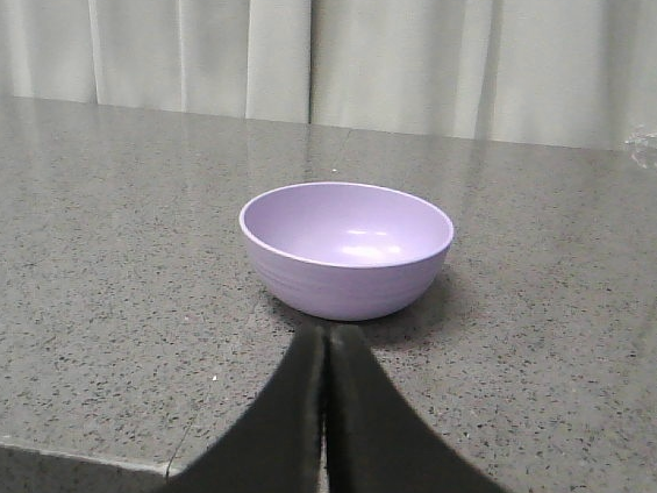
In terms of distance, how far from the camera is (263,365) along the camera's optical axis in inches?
12.48

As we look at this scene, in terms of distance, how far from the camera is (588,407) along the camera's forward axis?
302 mm

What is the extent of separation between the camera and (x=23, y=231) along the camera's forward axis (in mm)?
454

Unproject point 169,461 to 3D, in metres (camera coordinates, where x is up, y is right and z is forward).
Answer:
(-0.093, -0.069, 0.256)

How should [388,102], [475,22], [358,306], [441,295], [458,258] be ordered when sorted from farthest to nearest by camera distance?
[388,102], [475,22], [458,258], [441,295], [358,306]

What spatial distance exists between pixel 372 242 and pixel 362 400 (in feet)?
1.079

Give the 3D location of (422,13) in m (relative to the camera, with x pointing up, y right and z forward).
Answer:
(0.310, 0.124, 0.756)

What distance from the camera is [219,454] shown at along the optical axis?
73mm

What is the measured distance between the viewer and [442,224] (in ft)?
1.218

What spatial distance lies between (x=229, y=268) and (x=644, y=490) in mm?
279

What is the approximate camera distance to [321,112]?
832mm

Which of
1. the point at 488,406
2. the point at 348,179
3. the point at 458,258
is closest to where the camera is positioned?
the point at 488,406

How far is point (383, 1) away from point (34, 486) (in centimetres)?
69.6

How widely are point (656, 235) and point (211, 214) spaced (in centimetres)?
39.5

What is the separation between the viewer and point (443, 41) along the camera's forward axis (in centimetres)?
76.9

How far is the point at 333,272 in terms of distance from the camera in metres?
0.304

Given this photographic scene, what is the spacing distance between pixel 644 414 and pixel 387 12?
62.3 cm

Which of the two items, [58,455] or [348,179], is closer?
[58,455]

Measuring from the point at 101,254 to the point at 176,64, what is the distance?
503 mm

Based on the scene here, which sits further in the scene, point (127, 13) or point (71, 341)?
point (127, 13)

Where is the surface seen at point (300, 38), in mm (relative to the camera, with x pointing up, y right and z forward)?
(284, -39, 780)

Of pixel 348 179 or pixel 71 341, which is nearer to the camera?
pixel 71 341

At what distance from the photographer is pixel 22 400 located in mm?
284
